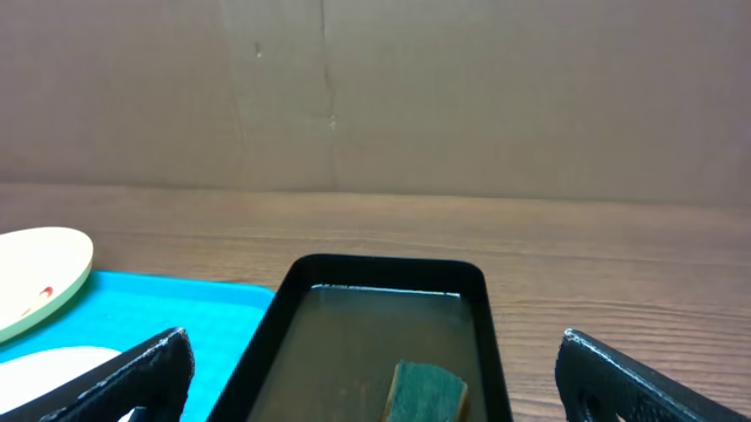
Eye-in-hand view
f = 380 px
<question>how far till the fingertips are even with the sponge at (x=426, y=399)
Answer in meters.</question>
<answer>about 0.102 m</answer>
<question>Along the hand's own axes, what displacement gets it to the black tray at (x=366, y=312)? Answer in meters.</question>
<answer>0.007 m left, 0.171 m down, 0.221 m forward</answer>
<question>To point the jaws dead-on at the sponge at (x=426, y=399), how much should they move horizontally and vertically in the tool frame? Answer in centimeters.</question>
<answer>3.5 cm right, 14.5 cm down</answer>
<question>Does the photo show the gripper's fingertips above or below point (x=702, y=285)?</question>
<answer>below</answer>
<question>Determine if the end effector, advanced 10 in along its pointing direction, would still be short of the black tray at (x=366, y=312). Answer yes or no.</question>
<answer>no</answer>
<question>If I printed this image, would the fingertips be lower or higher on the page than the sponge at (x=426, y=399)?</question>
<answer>higher</answer>
